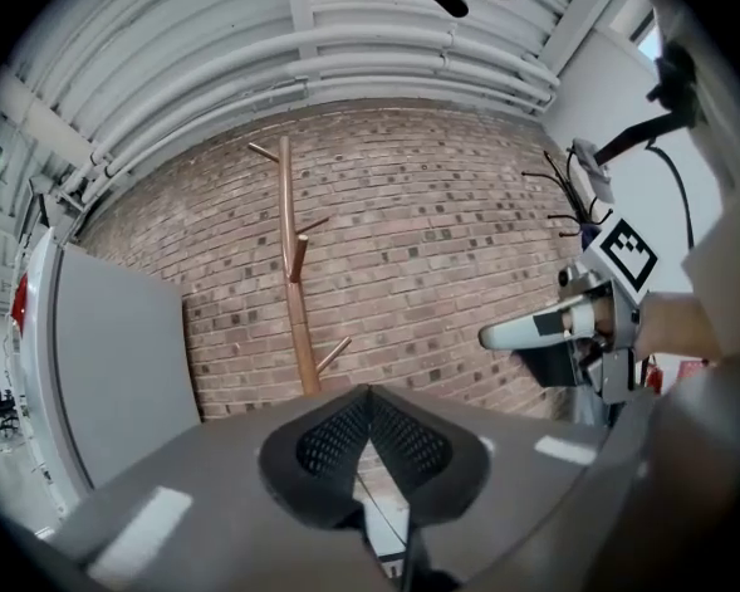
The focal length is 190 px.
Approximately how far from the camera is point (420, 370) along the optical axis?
64.4 cm

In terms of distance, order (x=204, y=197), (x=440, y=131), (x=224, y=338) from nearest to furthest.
1. (x=224, y=338)
2. (x=204, y=197)
3. (x=440, y=131)

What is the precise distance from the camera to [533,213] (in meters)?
0.779

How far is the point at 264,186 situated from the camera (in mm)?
729

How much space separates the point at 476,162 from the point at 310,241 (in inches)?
37.57

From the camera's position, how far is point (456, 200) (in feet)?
2.482

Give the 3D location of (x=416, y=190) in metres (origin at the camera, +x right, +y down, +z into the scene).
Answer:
(0.204, -0.465, 0.753)

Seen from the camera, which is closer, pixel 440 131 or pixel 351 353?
pixel 351 353

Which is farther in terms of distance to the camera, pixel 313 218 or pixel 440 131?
pixel 440 131

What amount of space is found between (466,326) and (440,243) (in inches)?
13.54

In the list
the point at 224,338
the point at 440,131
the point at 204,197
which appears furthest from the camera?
the point at 440,131

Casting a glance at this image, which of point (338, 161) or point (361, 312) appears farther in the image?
point (338, 161)

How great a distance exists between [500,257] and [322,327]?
31.43 inches

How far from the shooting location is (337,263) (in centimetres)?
68.8

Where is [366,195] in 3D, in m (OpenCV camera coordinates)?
(-0.016, -0.423, 0.737)

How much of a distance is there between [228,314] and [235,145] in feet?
3.200

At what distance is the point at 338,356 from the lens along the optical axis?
64.2 cm

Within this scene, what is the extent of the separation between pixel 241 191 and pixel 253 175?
10.2 cm

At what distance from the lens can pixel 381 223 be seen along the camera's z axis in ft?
2.361

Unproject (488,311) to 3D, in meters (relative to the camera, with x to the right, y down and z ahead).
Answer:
(0.475, 0.061, 0.686)

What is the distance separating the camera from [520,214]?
77.0 cm

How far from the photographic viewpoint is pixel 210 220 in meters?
0.695

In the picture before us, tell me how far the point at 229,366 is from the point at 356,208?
810mm
